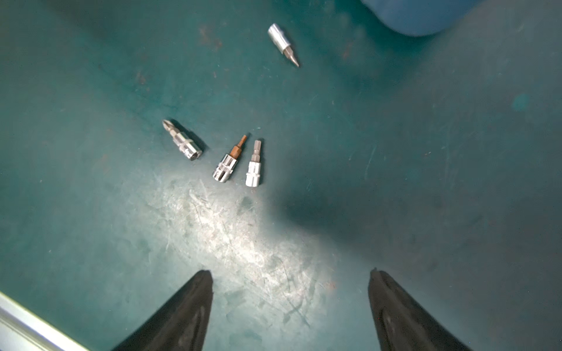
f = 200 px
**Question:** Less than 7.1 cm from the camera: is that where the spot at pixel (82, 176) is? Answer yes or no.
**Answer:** No.

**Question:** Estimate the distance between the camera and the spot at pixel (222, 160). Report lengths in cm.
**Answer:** 15.7 cm.

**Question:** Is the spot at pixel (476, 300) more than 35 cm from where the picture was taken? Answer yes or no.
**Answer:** No.

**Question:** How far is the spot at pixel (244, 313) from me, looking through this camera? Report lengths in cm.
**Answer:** 16.4 cm.

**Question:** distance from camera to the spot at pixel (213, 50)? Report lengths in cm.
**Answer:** 16.4 cm.

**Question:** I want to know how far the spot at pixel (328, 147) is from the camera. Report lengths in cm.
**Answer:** 16.3 cm.

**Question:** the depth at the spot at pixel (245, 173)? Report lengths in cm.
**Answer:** 16.4 cm.

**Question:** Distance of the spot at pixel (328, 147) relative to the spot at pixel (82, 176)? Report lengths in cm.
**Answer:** 20.8 cm.

